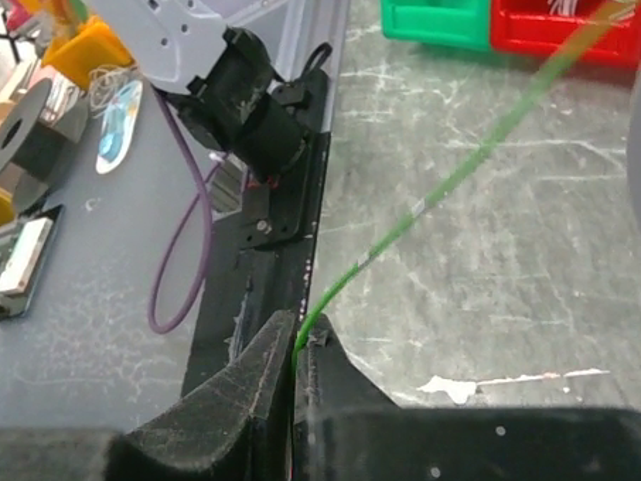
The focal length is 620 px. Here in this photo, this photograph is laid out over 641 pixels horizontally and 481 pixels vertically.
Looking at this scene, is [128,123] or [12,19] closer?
[128,123]

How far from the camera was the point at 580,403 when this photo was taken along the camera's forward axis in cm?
33.5

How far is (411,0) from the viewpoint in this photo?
550 millimetres

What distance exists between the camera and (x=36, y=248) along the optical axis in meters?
0.793

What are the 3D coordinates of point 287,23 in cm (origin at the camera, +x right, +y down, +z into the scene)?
(-3.8, -25.6, 72.6)

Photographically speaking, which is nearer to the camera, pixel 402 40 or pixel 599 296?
pixel 599 296

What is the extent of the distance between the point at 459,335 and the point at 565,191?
4.70 inches

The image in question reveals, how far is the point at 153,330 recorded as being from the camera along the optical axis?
589 millimetres

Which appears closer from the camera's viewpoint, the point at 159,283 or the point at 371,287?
the point at 371,287

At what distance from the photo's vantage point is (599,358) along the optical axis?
0.342 meters

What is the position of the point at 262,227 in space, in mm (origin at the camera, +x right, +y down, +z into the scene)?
(-51, -12, 544)

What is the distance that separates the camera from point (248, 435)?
0.247 ft

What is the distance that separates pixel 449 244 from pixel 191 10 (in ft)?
0.830

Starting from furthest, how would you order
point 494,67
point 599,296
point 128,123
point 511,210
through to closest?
point 128,123 → point 494,67 → point 511,210 → point 599,296

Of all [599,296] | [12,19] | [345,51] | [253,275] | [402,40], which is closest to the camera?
[599,296]

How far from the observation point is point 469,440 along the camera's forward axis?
33mm

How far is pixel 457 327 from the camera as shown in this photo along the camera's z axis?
0.404 meters

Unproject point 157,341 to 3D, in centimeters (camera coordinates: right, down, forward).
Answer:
(-15.2, 9.5, 57.5)

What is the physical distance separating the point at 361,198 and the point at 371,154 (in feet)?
0.149

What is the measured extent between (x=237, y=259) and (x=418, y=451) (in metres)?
0.538

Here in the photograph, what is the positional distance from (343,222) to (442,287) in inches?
4.72

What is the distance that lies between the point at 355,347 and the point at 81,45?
729mm

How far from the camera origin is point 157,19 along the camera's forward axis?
43.4 centimetres
